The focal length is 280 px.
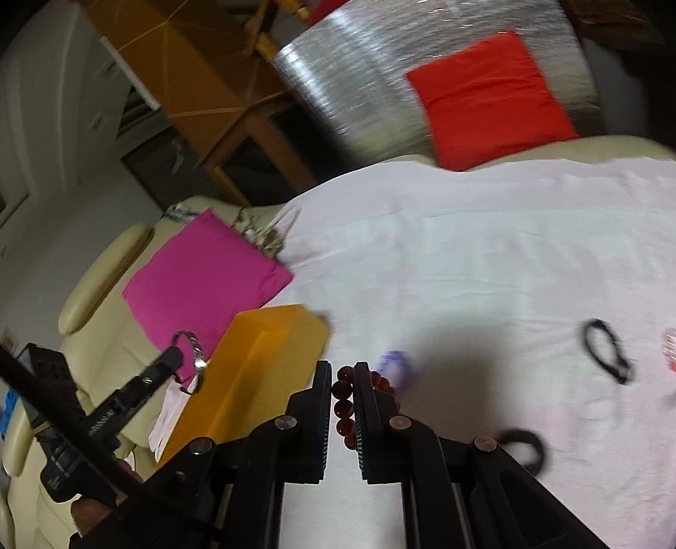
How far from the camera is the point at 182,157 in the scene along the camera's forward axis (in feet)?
12.173

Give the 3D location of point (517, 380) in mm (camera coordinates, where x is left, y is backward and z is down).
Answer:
(-149, -182, 85)

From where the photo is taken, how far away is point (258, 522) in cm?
3.9

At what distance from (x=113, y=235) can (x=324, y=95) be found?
4032 mm

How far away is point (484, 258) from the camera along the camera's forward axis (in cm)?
31.2

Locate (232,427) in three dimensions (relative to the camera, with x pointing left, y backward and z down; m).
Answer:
(0.164, -0.356, 0.232)

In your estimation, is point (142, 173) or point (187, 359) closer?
point (187, 359)

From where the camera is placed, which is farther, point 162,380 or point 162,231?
point 162,231

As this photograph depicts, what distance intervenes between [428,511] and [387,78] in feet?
3.357

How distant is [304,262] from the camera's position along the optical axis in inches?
27.32

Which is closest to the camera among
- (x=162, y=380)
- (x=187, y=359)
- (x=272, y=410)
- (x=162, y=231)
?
(x=162, y=380)

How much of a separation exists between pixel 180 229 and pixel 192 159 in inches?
144.60

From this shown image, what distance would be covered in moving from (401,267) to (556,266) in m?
0.226

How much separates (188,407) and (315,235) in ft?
1.567

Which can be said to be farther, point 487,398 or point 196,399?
point 196,399

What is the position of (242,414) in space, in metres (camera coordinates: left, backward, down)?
(0.148, -0.366, 0.212)

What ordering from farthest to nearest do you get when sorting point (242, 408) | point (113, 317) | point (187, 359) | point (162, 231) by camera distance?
1. point (162, 231)
2. point (113, 317)
3. point (187, 359)
4. point (242, 408)

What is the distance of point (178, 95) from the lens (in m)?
0.822

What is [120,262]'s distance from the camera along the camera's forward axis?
2.451 ft

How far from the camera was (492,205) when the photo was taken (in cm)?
38.3

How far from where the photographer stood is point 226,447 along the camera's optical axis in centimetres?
6.9

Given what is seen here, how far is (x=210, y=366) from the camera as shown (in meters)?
0.426

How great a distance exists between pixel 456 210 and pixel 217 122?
93.1 centimetres
